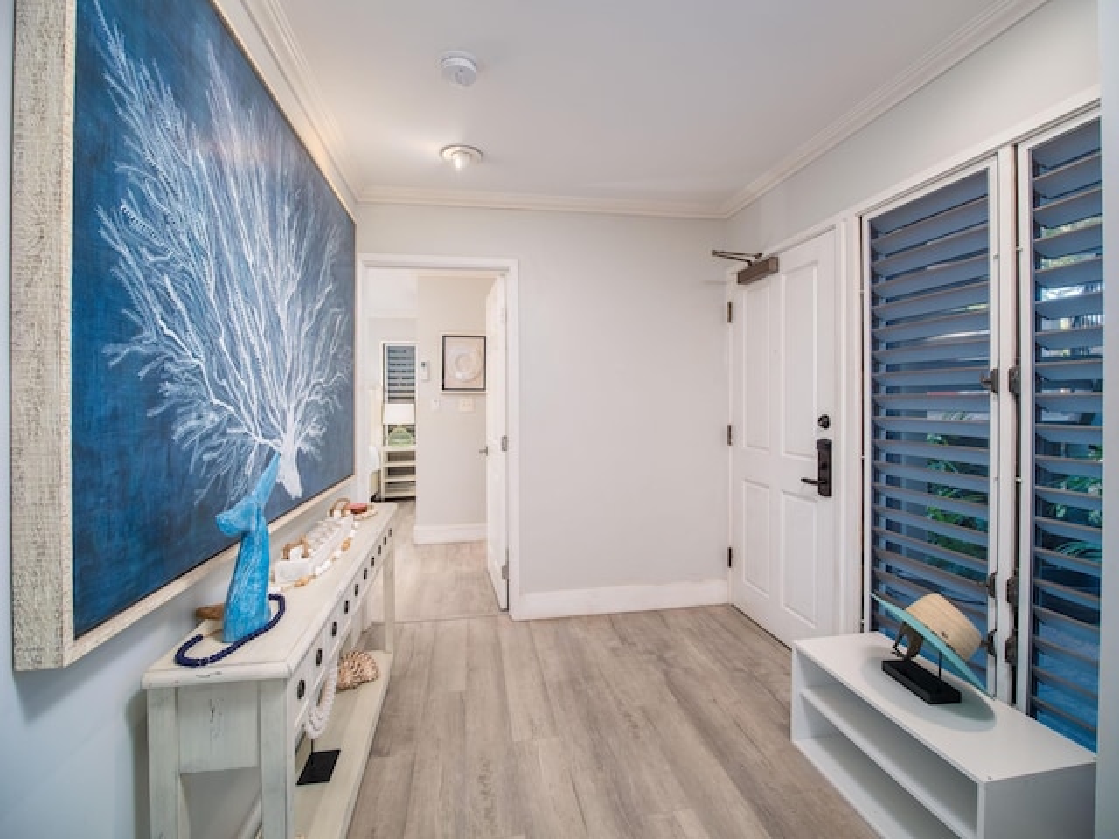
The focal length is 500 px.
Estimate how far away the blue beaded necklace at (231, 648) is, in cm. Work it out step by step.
Edge pixels: (176, 664), (286, 604)
Physical size ≈ 24.6 cm
Apparent size = √((286 - 176)² + (664 - 604)²) = 125 px
Depth = focal length × physical size / apparent size = 500 × 24.6 / 125 = 98.4 cm
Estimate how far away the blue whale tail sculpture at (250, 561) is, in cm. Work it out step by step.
Edge pixels: (270, 460), (260, 628)
Physical size ≈ 35.3 cm
Apparent size = √((270 - 260)² + (628 - 460)²) = 168 px
Depth = focal length × physical size / apparent size = 500 × 35.3 / 168 = 105.1 cm
